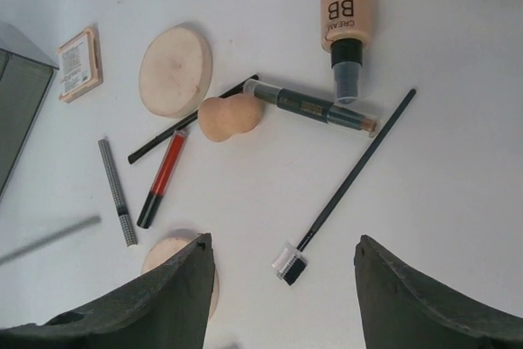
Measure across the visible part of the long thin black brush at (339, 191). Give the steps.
Real size ~ 16.3 cm
Opposite edges: (281, 277), (400, 102)
Size in the image = sqrt((400 - 281)**2 + (277 - 102)**2) = 212 px
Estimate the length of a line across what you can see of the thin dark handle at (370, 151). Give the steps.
Real size ~ 14.8 cm
Opposite edges: (299, 250), (415, 89)
Size in the image = sqrt((415 - 299)**2 + (250 - 89)**2) = 198 px
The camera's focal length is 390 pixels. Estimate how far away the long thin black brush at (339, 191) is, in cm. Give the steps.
Distance from the camera = focal length * real size / size in the image = 390 * 16.3 / 212 = 30.0 cm
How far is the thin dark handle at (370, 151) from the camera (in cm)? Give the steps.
Distance from the camera = focal length * real size / size in the image = 390 * 14.8 / 198 = 29.2 cm
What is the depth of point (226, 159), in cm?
35.4
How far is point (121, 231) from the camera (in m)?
0.42
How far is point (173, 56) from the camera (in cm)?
38.0
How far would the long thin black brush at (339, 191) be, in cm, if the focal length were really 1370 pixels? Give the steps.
Distance from the camera = focal length * real size / size in the image = 1370 * 16.3 / 212 = 105.3 cm
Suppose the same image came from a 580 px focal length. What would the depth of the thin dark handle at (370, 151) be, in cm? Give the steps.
Distance from the camera = focal length * real size / size in the image = 580 * 14.8 / 198 = 43.4 cm
